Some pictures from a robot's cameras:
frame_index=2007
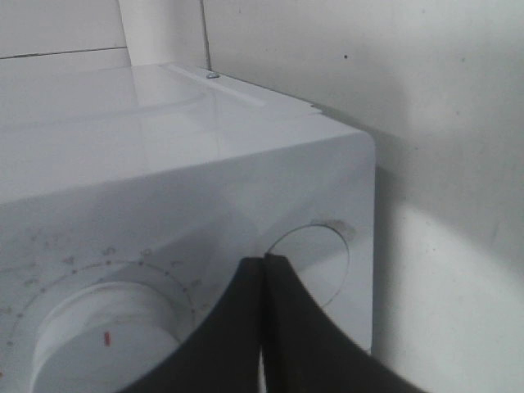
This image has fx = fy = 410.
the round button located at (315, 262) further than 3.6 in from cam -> yes
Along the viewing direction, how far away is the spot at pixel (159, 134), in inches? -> around 5.9 in
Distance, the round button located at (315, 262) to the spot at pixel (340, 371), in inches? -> around 3.2 in
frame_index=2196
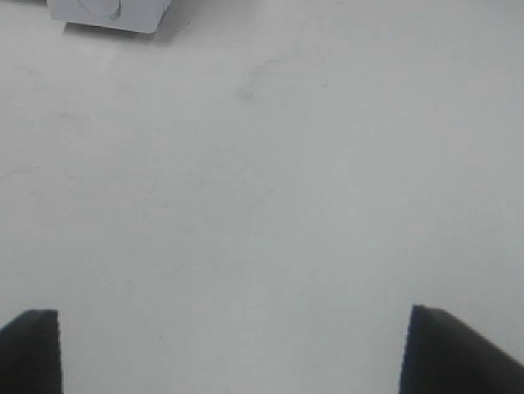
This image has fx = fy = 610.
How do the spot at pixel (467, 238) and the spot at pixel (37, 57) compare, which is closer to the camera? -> the spot at pixel (467, 238)
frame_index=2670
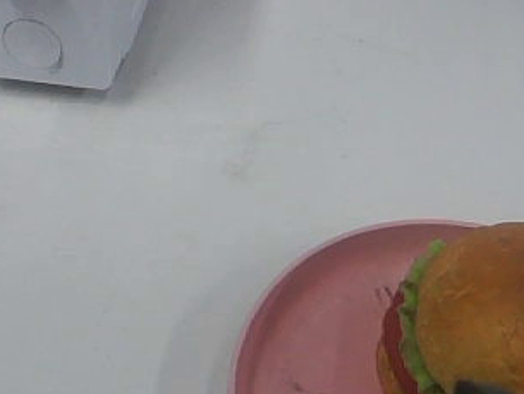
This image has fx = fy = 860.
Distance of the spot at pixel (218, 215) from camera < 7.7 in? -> no
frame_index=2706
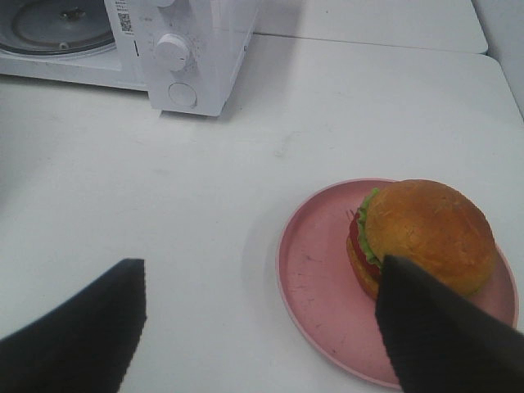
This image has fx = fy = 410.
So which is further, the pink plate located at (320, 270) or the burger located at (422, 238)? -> the pink plate
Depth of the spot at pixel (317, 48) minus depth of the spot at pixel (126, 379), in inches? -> around 13.5 in
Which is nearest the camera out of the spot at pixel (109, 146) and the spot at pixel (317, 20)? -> the spot at pixel (109, 146)
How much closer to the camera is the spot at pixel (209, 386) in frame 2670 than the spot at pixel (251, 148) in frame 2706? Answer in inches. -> 4.3 in
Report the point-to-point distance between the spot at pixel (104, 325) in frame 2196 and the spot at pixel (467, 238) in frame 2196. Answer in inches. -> around 10.0 in
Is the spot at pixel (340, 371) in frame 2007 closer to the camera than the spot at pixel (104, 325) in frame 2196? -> yes
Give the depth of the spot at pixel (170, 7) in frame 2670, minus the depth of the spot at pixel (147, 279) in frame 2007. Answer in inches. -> 19.9 in
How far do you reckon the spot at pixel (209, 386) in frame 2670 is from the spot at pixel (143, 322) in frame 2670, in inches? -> around 1.9 in
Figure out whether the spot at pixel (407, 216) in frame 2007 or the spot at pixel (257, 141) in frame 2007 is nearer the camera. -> the spot at pixel (257, 141) in frame 2007
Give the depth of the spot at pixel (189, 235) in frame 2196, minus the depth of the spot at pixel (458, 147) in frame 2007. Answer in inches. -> 11.5 in
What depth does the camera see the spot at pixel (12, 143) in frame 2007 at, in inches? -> around 5.7 in
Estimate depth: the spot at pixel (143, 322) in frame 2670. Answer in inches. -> around 17.0 in
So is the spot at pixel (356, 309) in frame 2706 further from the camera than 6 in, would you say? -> yes
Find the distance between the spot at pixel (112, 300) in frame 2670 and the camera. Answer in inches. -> around 17.3 in
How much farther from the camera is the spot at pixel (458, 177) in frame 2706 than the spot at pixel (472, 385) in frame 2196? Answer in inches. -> 15.6 in
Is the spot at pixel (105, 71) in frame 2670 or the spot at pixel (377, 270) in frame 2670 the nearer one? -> the spot at pixel (377, 270) in frame 2670
